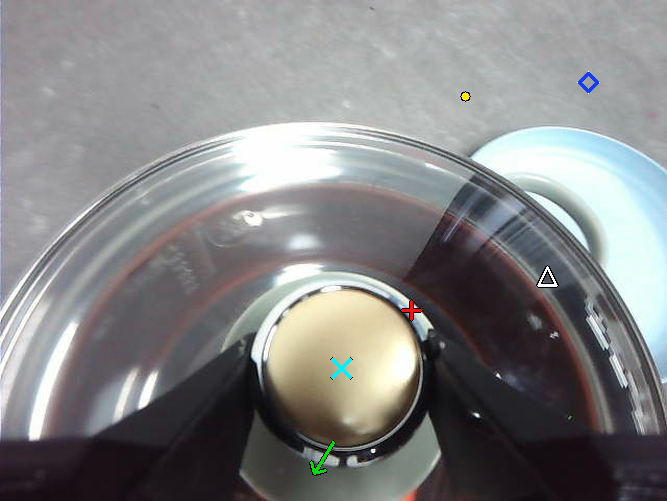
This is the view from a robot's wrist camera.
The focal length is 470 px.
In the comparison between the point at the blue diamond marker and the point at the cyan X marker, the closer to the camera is the point at the cyan X marker.
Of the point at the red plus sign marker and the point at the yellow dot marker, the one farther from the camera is the point at the yellow dot marker.
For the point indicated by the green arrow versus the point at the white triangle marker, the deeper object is the point at the white triangle marker.
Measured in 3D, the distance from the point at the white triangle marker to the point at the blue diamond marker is 32 centimeters.
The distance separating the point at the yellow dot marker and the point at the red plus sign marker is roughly 35 centimeters.
